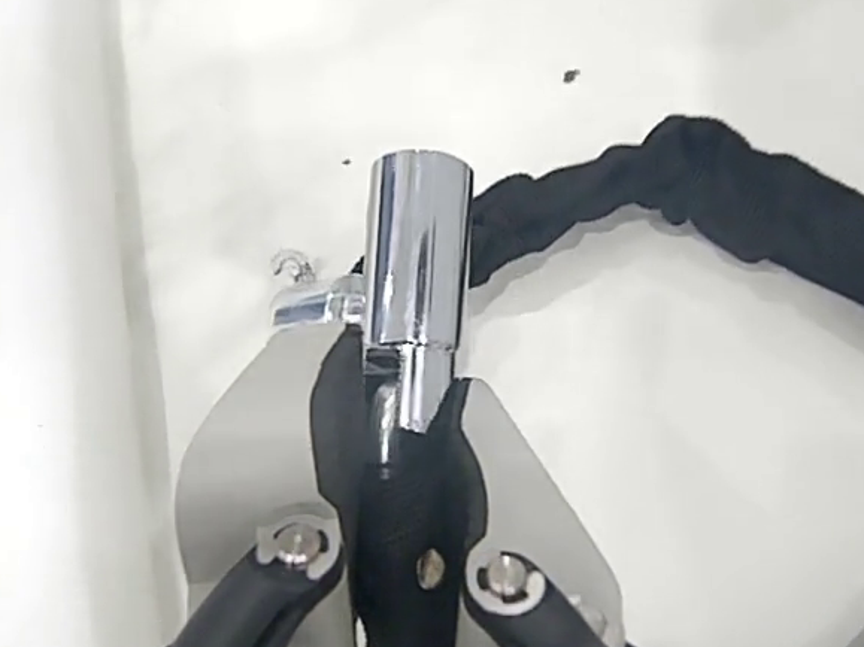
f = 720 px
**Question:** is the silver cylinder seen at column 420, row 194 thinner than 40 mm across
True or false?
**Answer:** True

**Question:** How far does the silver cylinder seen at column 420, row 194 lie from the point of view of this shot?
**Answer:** ~13.0 cm

